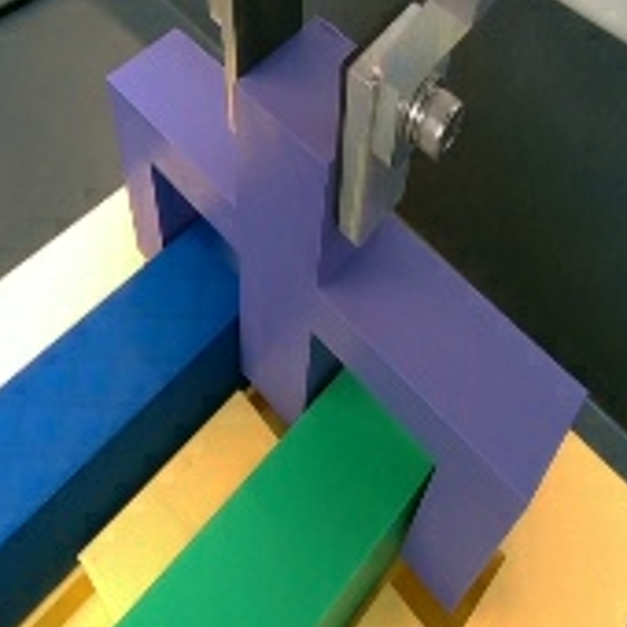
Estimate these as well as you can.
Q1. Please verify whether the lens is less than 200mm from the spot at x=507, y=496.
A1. yes

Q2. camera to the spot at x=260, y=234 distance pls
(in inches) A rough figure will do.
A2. Somewhere near 6in.

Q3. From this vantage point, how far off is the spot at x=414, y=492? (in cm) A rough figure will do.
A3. Around 16cm.

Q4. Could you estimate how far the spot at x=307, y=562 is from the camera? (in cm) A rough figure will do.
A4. Roughly 15cm.

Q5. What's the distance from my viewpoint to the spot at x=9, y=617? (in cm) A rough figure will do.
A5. Its depth is about 17cm.

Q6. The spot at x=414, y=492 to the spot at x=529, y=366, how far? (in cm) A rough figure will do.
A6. Best guess: 4cm.

